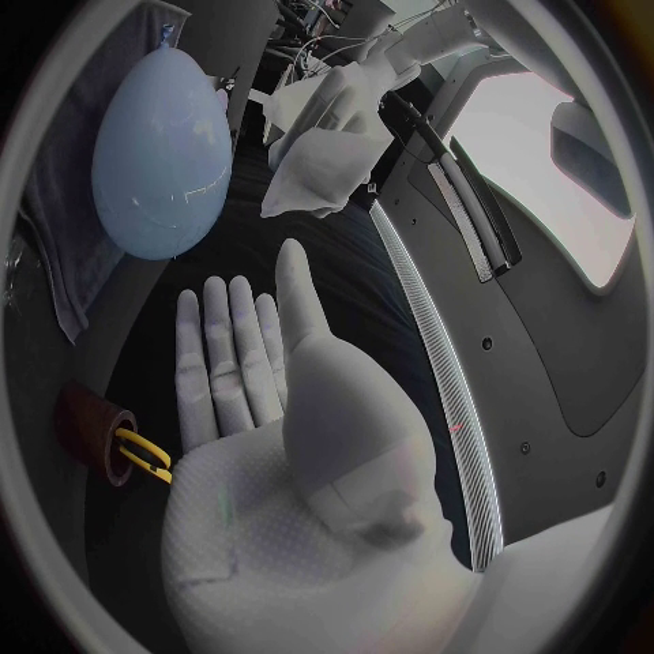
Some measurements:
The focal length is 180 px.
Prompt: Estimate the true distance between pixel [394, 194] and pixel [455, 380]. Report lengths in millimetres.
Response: About 2091 millimetres.

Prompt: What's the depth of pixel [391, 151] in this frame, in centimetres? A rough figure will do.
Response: About 218 centimetres.

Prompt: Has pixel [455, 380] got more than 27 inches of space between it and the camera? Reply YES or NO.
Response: YES.

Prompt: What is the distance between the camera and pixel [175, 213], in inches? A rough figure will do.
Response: About 5 inches.

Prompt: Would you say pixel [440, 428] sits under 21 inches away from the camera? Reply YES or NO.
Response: NO.

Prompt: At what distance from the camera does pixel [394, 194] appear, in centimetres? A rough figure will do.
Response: About 219 centimetres.

